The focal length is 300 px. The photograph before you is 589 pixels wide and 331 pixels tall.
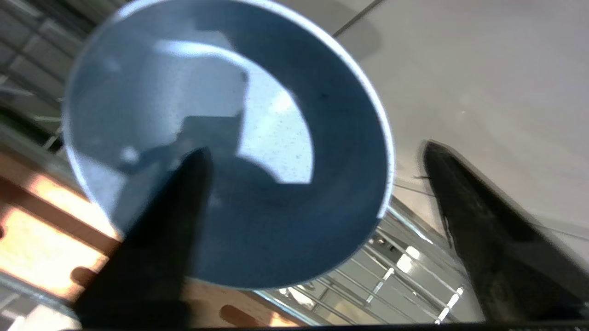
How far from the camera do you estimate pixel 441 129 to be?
0.829ft

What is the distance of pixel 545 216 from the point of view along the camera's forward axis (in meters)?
0.284
